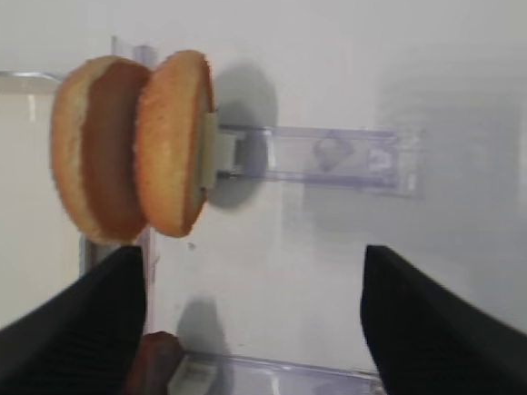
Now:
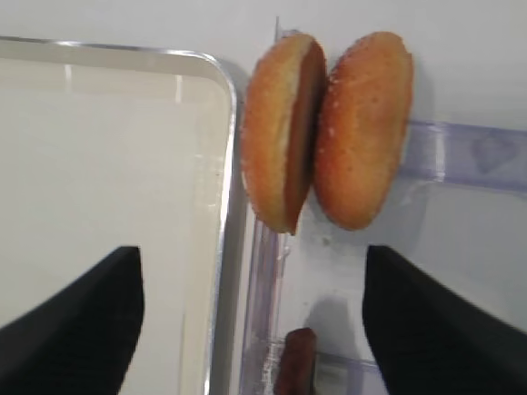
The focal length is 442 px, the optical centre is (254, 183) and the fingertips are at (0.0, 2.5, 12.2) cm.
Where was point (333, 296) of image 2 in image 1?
[202, 297]
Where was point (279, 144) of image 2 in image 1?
[71, 164]
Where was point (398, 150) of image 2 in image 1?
[188, 163]
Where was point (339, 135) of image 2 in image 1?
[138, 152]
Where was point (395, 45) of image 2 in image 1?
[188, 64]
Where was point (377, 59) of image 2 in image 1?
[167, 78]
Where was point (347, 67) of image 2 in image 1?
[149, 86]
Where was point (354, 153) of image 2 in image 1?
[149, 168]
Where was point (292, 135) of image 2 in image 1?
[85, 155]
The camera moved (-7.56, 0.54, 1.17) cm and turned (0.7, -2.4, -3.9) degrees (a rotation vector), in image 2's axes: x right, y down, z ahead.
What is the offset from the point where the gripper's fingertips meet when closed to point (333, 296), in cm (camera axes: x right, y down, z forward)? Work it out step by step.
In image 1: (202, 297)
Lens distortion: small
Corrected for the turn = (202, 297) rotated by (-0.7, 2.4, 3.9) degrees = (213, 299)
Parallax in x = 213 - 333 = -120 px
Pixels from centre = 213 - 254 = -41 px
Depth = (focal length × move right - pixels from centre × move ahead) / parallax = (442 × (-7.56) - (-41) × 1.17) / (-120) = (-3341.52 - (-47.97)) / (-120) = -3293.55 / (-120) = 27.4 cm
Right of the camera = (x - centre x) × depth / focal length = (333 - 254) × 27.4 / 442 = 4.9 cm
Down from the camera = (y - centre y) × depth / focal length = (296 - 183) × 27.4 / 442 = 7.0 cm
From the fingertips = (right, down, depth) - fingertips = (4.9, 7.0, 27.4) - (0.0, 2.5, 12.2) = (4.9, 4.5, 15.2) cm
Would closing now pinch that exact spot? no
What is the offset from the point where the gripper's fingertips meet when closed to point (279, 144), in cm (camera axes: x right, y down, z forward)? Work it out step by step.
In image 1: (71, 164)
Lens distortion: small
Corrected for the turn = (71, 164) rotated by (-0.7, 2.4, 3.9) degrees = (94, 158)
Parallax in x = 94 - 279 = -185 px
Pixels from centre = 94 - 254 = -160 px
Depth = (focal length × move right - pixels from centre × move ahead) / parallax = (442 × (-7.56) - (-160) × 1.17) / (-185) = (-3341.52 - (-187.2)) / (-185) = -3154.32 / (-185) = 17.1 cm
Right of the camera = (x - centre x) × depth / focal length = (279 - 254) × 17.1 / 442 = 1.0 cm
Down from the camera = (y - centre y) × depth / focal length = (144 - 183) × 17.1 / 442 = -1.5 cm
From the fingertips = (right, down, depth) - fingertips = (1.0, -1.5, 17.1) - (0.0, 2.5, 12.2) = (1.0, -4.0, 4.9) cm
Would closing now pinch that exact spot? no
